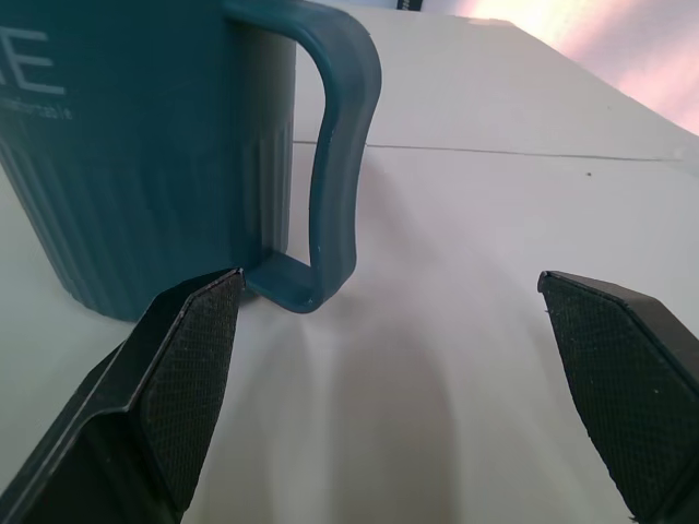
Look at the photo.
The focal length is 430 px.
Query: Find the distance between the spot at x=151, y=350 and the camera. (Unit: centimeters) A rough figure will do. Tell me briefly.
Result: The spot at x=151, y=350 is at a depth of 6 cm.
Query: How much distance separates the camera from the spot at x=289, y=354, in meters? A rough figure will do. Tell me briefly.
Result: Seen from the camera, the spot at x=289, y=354 lies at a depth of 0.13 m.
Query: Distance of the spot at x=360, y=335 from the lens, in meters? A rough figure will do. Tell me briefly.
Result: The spot at x=360, y=335 is at a depth of 0.14 m.
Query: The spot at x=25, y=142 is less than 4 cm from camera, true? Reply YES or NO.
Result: NO
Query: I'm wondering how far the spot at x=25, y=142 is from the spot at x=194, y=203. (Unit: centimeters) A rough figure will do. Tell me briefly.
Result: The distance from the spot at x=194, y=203 to the spot at x=25, y=142 is 4 cm.
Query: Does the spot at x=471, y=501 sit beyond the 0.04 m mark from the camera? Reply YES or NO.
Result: YES
